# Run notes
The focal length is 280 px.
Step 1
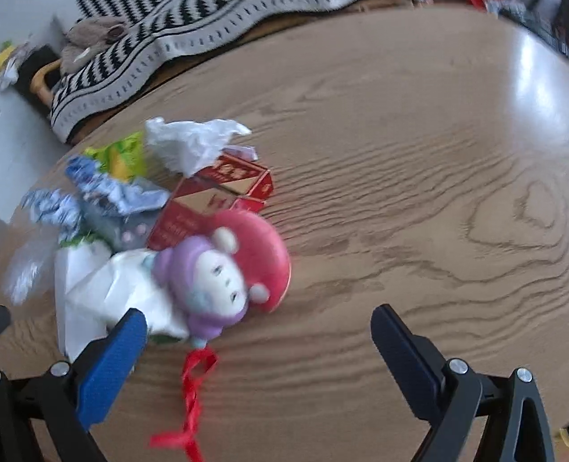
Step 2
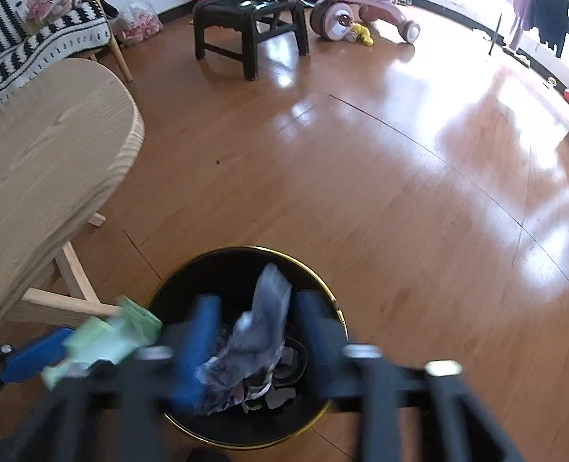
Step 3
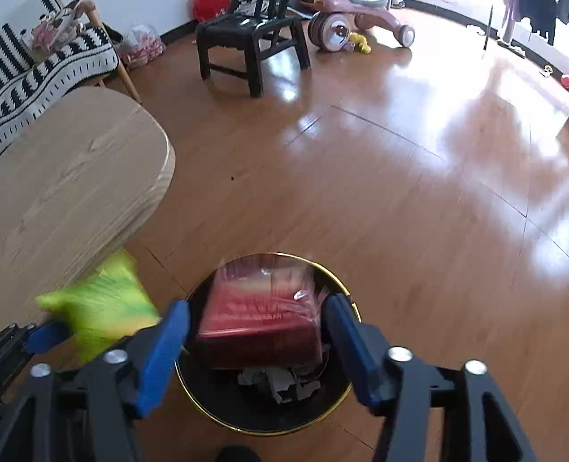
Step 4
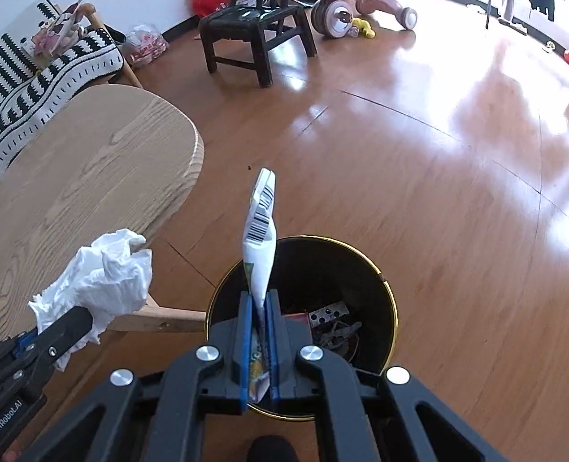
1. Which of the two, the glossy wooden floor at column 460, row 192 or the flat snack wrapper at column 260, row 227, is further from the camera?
The glossy wooden floor.
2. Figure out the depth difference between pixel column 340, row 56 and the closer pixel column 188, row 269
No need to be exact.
Around 39 cm.
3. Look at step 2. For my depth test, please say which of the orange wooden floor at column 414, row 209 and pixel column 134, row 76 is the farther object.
Pixel column 134, row 76.
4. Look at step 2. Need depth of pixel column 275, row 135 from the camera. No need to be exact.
Around 78 cm.
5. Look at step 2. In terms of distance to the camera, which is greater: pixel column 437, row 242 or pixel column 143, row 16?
Pixel column 143, row 16.
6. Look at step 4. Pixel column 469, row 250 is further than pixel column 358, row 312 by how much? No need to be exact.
Around 11 cm.
